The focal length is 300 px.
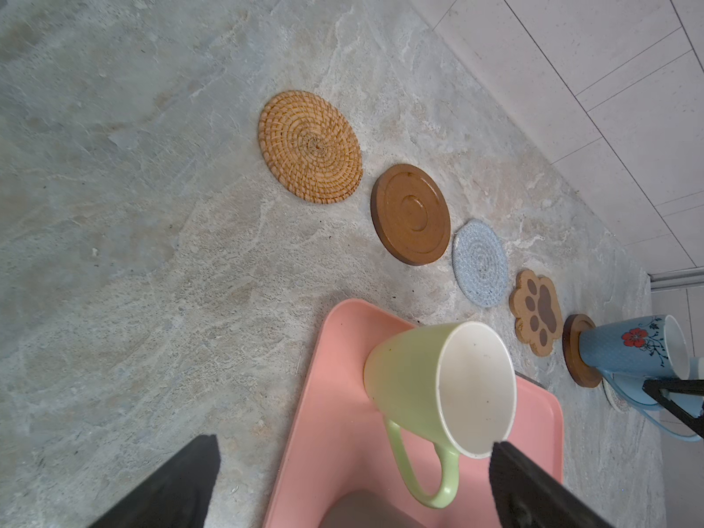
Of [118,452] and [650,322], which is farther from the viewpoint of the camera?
[650,322]

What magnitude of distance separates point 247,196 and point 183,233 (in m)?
0.058

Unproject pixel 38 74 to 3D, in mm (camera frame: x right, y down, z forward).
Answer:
(-205, -116, 203)

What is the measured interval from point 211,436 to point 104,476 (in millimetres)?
142

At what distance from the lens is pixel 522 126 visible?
0.559 meters

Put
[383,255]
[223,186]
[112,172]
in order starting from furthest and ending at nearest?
[383,255] → [223,186] → [112,172]

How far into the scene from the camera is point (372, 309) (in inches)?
11.09

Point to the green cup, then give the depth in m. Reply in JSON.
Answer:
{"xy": [427, 379], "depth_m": 0.186}

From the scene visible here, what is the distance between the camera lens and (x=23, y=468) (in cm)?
15.6

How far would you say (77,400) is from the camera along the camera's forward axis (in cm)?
17.3

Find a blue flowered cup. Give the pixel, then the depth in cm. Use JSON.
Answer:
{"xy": [623, 348], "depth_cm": 42.9}

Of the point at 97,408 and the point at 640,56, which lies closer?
the point at 97,408

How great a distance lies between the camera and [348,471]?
0.243m

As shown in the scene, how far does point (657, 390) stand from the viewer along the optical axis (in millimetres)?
394

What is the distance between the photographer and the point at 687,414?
366 mm

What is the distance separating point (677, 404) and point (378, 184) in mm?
486

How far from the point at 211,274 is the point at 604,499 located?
62.7cm

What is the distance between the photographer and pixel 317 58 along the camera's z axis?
32.9 centimetres

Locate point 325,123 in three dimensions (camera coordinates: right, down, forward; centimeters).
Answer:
(-2.7, -13.1, 30.7)
